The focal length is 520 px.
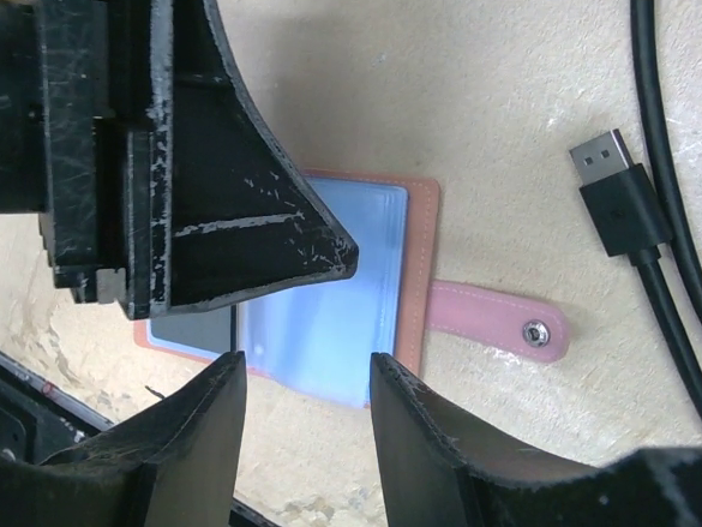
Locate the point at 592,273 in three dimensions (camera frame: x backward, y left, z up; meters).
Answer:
(-0.196, -0.087, -0.004)

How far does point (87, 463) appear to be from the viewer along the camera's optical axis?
63 mm

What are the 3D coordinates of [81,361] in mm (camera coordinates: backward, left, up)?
(-314, 170, -62)

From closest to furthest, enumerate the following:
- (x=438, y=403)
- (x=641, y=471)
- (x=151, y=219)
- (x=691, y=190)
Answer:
(x=641, y=471) → (x=438, y=403) → (x=151, y=219) → (x=691, y=190)

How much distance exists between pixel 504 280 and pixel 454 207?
35mm

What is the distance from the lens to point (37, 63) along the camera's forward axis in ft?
0.381

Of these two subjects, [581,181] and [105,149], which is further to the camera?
[581,181]

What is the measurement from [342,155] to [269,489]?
0.588 feet

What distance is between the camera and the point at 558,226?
0.647ft

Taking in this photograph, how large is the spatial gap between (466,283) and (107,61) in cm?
15.0

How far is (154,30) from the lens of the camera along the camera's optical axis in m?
0.115

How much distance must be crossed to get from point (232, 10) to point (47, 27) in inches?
5.51

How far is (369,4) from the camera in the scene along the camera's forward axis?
20.8 cm

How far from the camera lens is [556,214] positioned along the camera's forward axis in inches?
7.75

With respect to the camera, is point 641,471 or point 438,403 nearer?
point 641,471

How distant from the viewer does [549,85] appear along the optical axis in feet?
0.624

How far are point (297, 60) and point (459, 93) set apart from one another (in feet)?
0.233

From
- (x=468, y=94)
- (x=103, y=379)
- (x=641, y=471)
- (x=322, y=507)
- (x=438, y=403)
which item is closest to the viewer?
(x=641, y=471)

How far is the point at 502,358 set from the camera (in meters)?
0.214

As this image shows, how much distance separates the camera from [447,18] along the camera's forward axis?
19.8 cm

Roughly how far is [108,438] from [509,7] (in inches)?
7.38

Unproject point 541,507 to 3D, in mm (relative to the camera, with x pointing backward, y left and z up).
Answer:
(-44, -16, -20)

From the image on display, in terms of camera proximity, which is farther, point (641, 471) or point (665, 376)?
point (665, 376)
